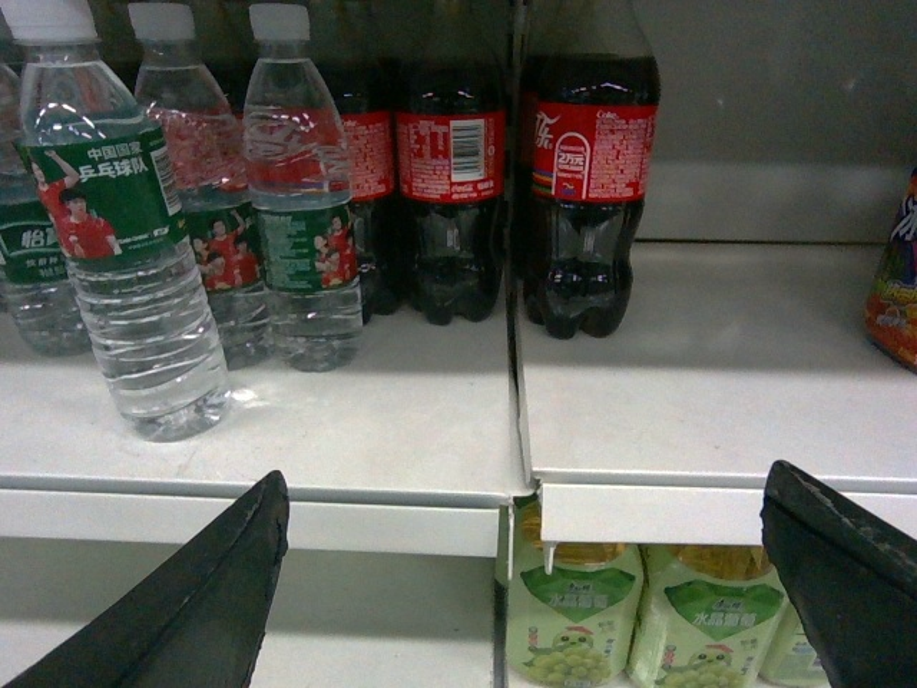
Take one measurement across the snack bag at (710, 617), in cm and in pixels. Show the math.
True size ≈ 10.3 cm
Opposite edges: (637, 616), (778, 618)
Size in pixels = sqrt((778 - 637)^2 + (618 - 616)^2) = 141 px
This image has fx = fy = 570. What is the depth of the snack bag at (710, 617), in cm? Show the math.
Distance from the camera = focal length * true size / size in pixels = 570 * 10.3 / 141 = 41.6 cm
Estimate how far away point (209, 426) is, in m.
0.345
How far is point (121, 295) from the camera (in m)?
0.281
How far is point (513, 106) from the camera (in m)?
0.455
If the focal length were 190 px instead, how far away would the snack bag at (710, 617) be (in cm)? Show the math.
Distance from the camera = focal length * true size / size in pixels = 190 * 10.3 / 141 = 13.9 cm
